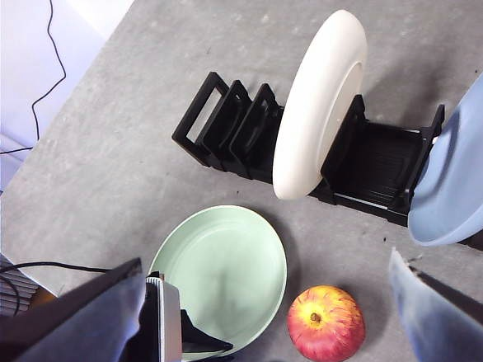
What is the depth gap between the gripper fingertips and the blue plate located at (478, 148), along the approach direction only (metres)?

about 0.234 m

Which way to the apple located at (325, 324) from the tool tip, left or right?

right

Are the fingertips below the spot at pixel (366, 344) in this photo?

no

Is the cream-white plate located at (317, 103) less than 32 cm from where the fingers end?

yes

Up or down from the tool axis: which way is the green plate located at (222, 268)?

down

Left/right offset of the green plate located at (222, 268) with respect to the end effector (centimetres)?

left by 6.0 cm

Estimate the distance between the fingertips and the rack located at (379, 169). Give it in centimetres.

about 34.5 cm

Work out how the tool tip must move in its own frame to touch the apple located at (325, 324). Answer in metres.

right by 0.052 m, down by 0.163 m, forward by 0.164 m

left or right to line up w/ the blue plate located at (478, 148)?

right

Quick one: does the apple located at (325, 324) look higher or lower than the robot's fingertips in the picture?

lower

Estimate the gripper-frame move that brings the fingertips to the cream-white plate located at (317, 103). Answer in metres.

right by 0.040 m, up by 0.033 m, forward by 0.202 m

